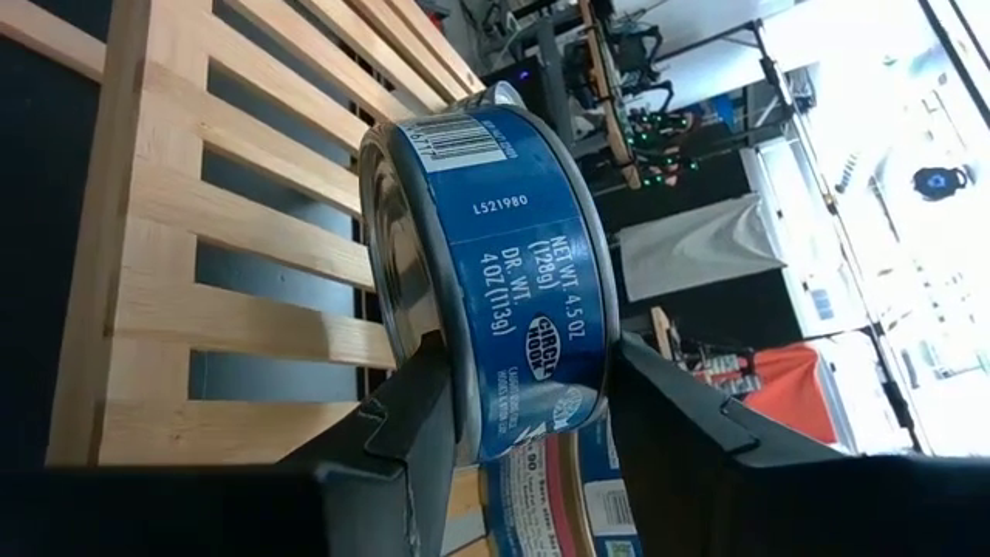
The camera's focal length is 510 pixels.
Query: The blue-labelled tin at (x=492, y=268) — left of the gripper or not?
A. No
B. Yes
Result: B
